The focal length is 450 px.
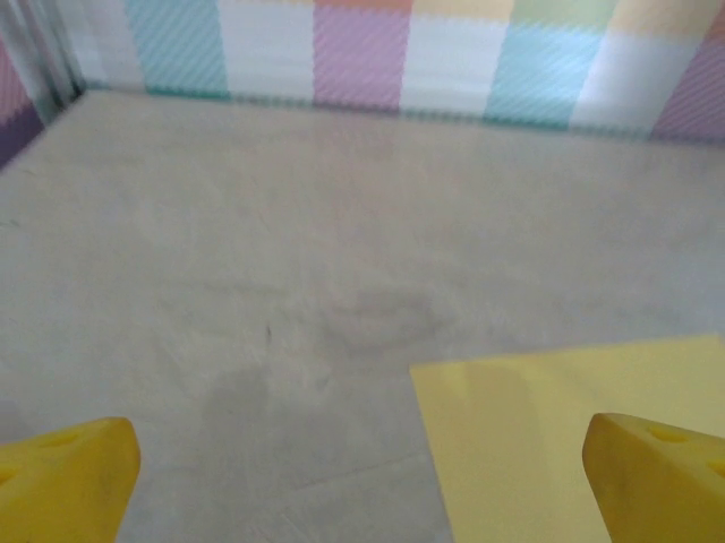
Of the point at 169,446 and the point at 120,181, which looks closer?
the point at 169,446

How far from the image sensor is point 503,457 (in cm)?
20.5

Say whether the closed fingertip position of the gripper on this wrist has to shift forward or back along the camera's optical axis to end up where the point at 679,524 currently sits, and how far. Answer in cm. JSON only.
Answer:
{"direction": "back", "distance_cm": 2.4}

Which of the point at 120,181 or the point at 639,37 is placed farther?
the point at 639,37

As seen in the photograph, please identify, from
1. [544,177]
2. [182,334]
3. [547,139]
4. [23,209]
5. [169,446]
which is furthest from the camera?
[547,139]

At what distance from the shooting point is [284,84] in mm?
440

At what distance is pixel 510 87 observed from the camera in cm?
42.9

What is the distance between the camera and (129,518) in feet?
0.583

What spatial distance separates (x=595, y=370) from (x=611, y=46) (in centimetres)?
31.9

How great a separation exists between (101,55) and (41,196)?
0.200 metres

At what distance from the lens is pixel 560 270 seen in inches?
11.57

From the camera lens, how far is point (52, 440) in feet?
0.264

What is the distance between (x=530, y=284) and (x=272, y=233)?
172mm

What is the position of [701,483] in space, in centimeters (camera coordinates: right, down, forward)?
(5.0, 3.1, 6.4)

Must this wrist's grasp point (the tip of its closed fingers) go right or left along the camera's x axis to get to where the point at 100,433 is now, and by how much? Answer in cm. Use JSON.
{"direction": "left", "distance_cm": 4.9}

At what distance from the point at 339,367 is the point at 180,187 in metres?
0.193

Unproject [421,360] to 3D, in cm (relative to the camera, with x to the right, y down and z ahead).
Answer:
(3.5, 4.7, 23.9)

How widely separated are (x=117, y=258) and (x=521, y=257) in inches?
10.34

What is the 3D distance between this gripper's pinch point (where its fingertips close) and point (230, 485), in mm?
124

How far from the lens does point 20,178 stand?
0.327 m

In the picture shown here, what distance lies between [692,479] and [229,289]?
0.775ft

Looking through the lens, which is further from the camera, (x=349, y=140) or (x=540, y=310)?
(x=349, y=140)

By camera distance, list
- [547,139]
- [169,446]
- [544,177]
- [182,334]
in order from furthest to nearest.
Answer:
[547,139], [544,177], [182,334], [169,446]

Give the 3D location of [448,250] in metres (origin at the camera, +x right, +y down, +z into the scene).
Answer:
(0.062, -0.015, 0.300)

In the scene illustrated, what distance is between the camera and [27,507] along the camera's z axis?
0.212 feet

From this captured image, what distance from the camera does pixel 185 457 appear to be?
0.196 m

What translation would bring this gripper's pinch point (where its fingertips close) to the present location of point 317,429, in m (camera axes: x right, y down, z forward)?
(-0.019, 0.038, 0.116)
